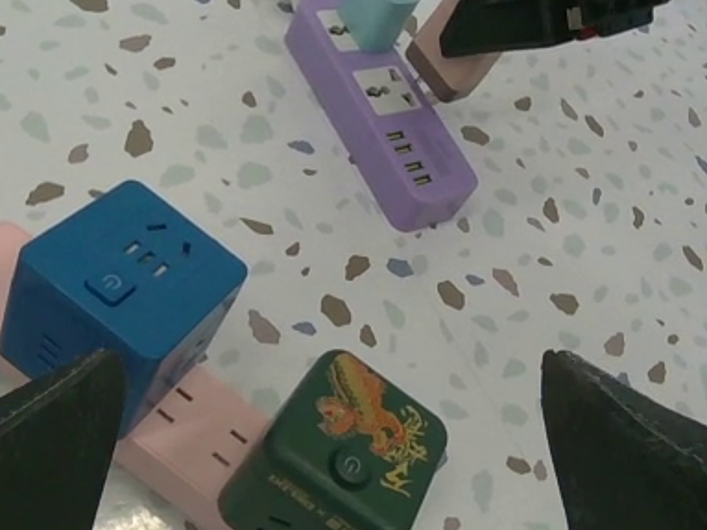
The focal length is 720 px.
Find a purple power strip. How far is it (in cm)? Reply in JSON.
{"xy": [414, 165], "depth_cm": 40.4}
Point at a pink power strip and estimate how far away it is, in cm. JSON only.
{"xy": [187, 447], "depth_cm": 27.7}
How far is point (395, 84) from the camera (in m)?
0.43
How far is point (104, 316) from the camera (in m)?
0.23
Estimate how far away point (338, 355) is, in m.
0.26
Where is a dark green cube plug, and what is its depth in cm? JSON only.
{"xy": [327, 493], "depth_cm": 22.8}
